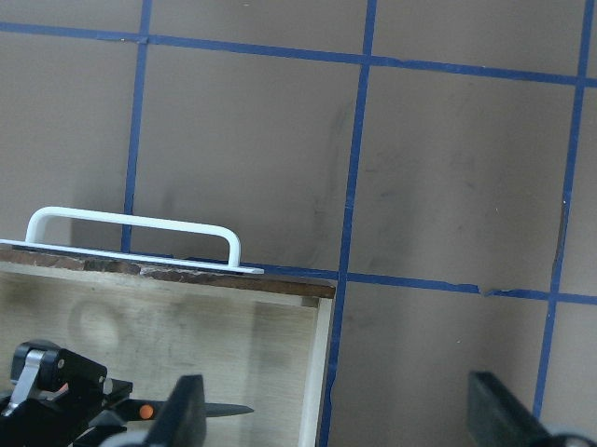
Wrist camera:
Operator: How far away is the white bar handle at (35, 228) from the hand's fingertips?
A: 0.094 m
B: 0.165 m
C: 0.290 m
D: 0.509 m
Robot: C
